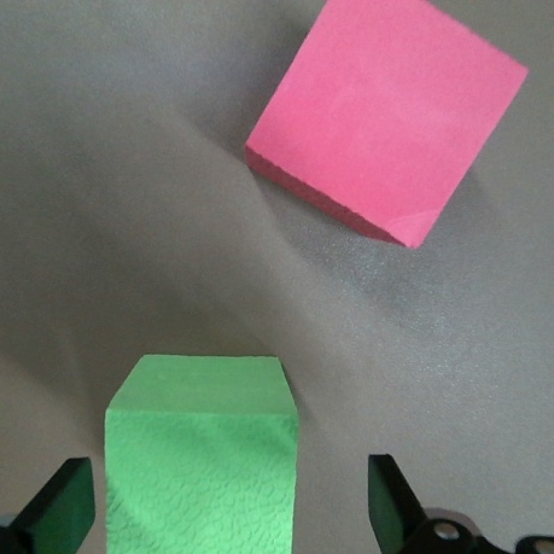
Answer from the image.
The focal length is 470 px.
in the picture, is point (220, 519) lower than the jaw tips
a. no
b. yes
b.
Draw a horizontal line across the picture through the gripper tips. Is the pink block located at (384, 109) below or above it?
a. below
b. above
b.
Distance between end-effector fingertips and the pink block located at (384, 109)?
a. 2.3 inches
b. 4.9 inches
b.
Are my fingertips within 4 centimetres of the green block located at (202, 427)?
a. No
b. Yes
b.
